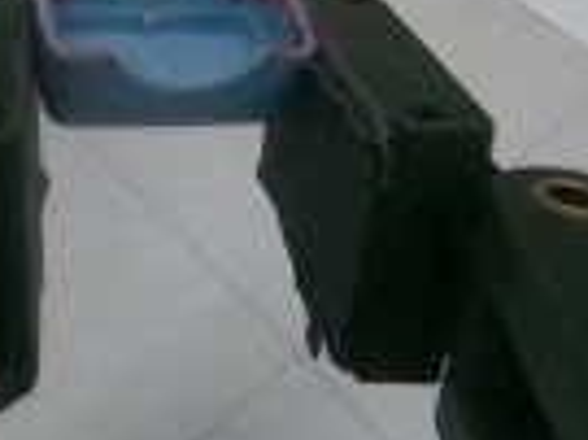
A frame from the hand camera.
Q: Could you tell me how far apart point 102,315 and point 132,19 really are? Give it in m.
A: Between point 102,315 and point 132,19, the distance is 0.08 metres.
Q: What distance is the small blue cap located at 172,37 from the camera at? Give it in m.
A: From the look of it, the small blue cap located at 172,37 is 0.08 metres from the camera.
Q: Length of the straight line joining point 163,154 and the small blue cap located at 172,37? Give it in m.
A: The actual distance between point 163,154 and the small blue cap located at 172,37 is close to 0.09 metres.
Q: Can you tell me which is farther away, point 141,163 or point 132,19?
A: In this photo, of point 141,163 and point 132,19, the more distant one is point 141,163.
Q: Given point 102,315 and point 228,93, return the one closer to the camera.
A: Between point 102,315 and point 228,93, the one more in the foreground is point 228,93.
